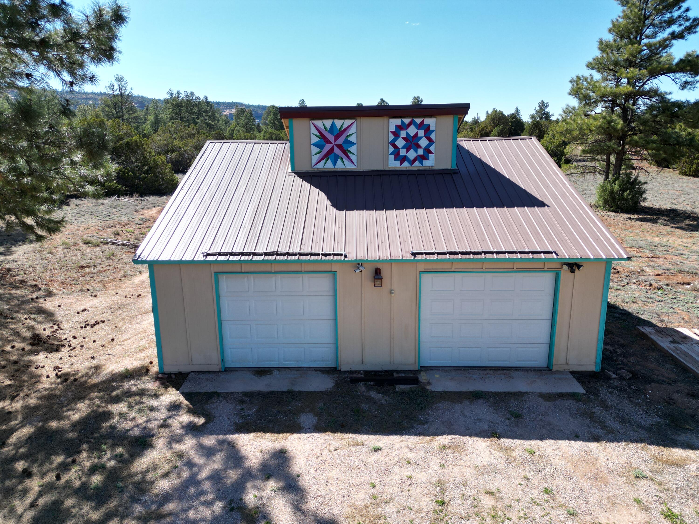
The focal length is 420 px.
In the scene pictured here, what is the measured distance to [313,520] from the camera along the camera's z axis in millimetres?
5172

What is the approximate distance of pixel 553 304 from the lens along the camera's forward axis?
8.40 meters

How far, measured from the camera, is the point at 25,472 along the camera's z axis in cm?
598

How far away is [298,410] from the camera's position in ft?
24.3

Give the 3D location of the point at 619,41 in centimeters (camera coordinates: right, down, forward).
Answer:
(1464, -1198, 2277)

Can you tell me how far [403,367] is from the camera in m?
8.70

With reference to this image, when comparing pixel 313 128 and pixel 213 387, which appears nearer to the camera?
pixel 213 387

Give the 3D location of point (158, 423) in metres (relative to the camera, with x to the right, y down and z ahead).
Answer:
(-3.24, 2.73, 7.11)

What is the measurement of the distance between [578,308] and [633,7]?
2193cm

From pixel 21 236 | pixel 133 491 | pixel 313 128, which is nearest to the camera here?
pixel 133 491

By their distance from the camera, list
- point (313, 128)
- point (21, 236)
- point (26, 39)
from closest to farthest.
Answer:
point (26, 39) < point (313, 128) < point (21, 236)

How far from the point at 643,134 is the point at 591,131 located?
2.43 m

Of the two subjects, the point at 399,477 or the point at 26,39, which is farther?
the point at 26,39

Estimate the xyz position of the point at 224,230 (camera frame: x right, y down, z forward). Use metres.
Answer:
(-2.60, -0.66, 8.70)

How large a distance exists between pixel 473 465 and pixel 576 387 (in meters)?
3.23

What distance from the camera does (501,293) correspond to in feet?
27.9

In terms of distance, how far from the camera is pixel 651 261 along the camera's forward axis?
51.3 ft

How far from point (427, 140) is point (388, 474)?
7.39 metres

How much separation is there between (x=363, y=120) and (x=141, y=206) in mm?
19514

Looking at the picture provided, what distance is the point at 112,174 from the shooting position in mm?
9898

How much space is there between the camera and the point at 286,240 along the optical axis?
842cm

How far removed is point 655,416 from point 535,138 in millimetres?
7738

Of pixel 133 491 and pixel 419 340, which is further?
pixel 419 340
